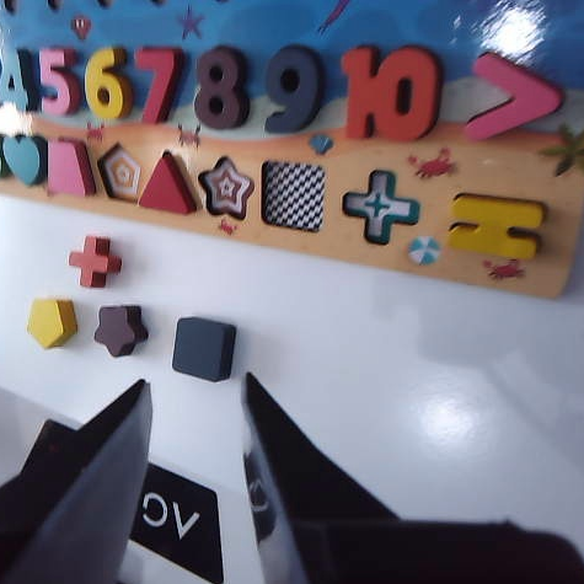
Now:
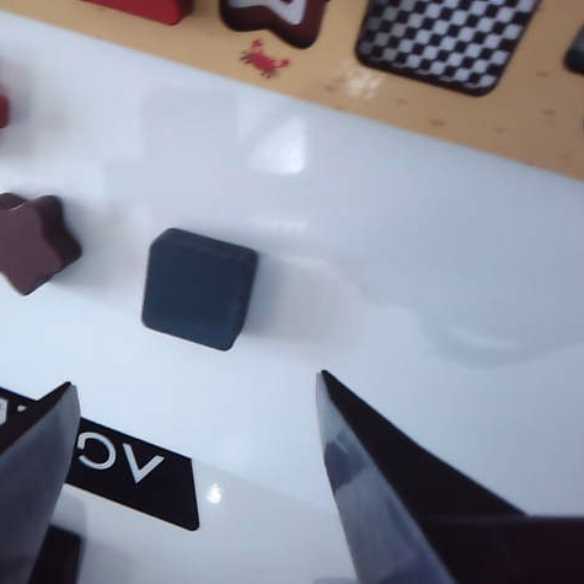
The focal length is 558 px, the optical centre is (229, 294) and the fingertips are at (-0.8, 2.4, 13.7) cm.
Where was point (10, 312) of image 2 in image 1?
[107, 373]
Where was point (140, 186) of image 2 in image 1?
[177, 295]
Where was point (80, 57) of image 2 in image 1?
[154, 236]
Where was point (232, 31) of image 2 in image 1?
[213, 216]
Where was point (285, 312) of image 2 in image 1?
[250, 359]
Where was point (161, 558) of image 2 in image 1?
out of view
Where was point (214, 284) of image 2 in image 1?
[208, 339]
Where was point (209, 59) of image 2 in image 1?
[205, 229]
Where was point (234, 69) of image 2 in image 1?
[216, 233]
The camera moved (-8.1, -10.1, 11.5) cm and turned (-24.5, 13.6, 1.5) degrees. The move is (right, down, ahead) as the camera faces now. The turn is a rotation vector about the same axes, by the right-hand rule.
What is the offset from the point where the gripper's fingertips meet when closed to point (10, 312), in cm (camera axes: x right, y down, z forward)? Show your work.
Same point in image 1: (107, 373)
Lens distortion: small
With the camera's turn undone = (107, 373) rotated by (24.5, -13.6, -1.5) degrees = (-52, 130)
Shift in y = 130 - 312 = -182 px
Pixels from centre = 130 - 294 = -164 px
Depth = (focal length * move down - pixels from centre * move ahead) / shift = (558 * (-10.1) - (-164) * 11.5) / (-182) = (-5635.8 - (-1886)) / (-182) = -3749.8 / (-182) = 20.6 cm
Right of the camera = (x - centre x) * depth / focal length = (10 - 229) * 20.6 / 558 = -8.1 cm
Down from the camera = (y - centre y) * depth / focal length = (312 - 294) * 20.6 / 558 = 0.7 cm
From the fingertips = (right, down, depth) - fingertips = (-8.1, 0.7, 20.6) - (-0.8, 2.4, 13.7) = (-7.3, -1.7, 6.9) cm
Between the fingers? no
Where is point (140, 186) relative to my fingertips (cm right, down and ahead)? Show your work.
Same point in image 1: (177, 295)
Lens distortion: small
With the camera's turn undone = (177, 295) rotated by (24.5, -13.6, -1.5) degrees = (19, 36)
Shift in y = 36 - 186 = -150 px
Pixels from centre = 36 - 294 = -258 px
Depth = (focal length * move down - pixels from centre * move ahead) / shift = (558 * (-10.1) - (-258) * 11.5) / (-150) = (-5635.8 - (-2967)) / (-150) = -2668.8 / (-150) = 17.8 cm
Right of the camera = (x - centre x) * depth / focal length = (140 - 229) * 17.8 / 558 = -2.8 cm
Down from the camera = (y - centre y) * depth / focal length = (186 - 294) * 17.8 / 558 = -3.4 cm
From the fingertips = (right, down, depth) - fingertips = (-2.8, -3.4, 17.8) - (-0.8, 2.4, 13.7) = (-2.0, -5.8, 4.1) cm
Between the fingers? no
